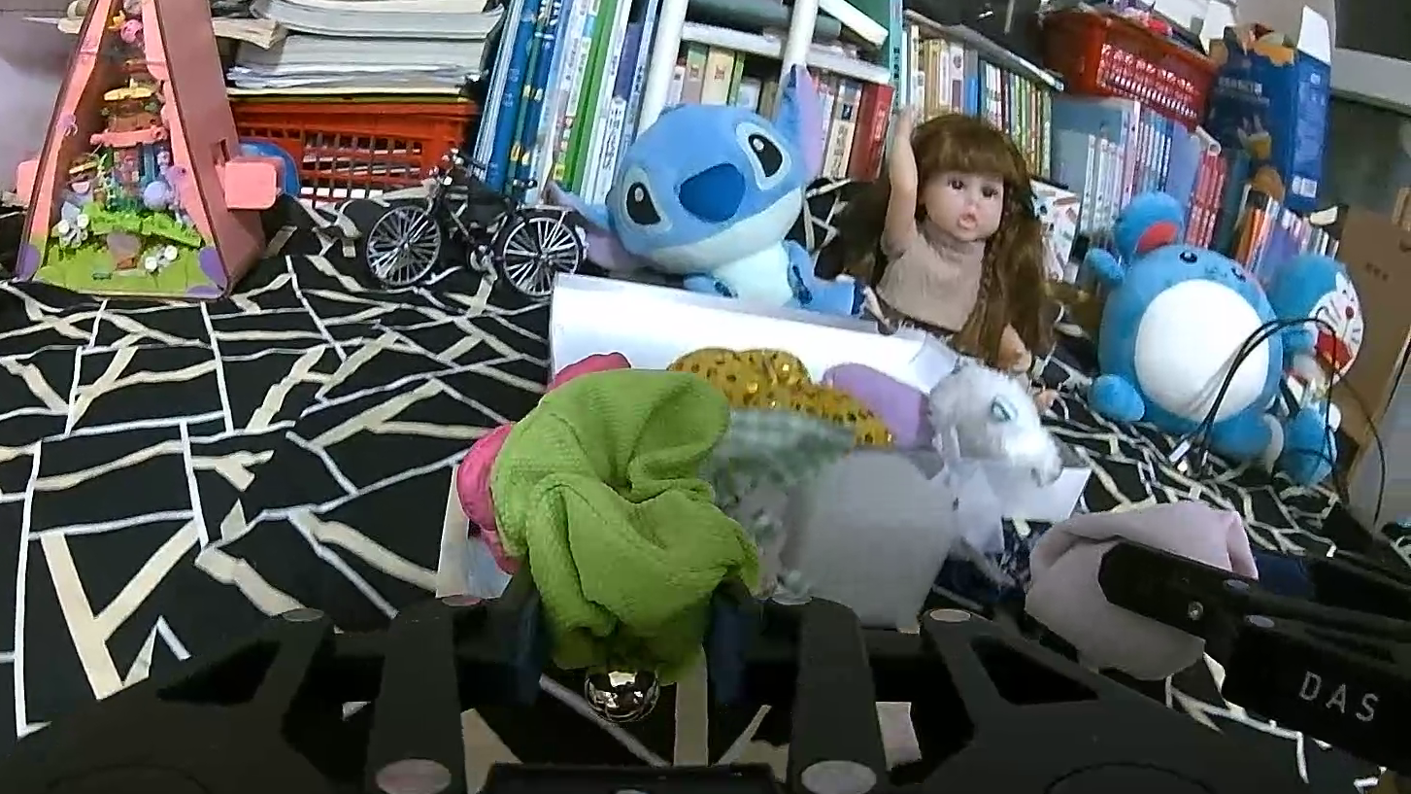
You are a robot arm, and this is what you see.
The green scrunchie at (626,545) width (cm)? 4.2cm
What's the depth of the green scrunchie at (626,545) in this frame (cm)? 12.6cm
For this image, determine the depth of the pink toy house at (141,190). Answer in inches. 16.1in
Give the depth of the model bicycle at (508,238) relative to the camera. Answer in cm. 55.4cm
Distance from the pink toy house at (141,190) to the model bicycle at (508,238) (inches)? 11.3in
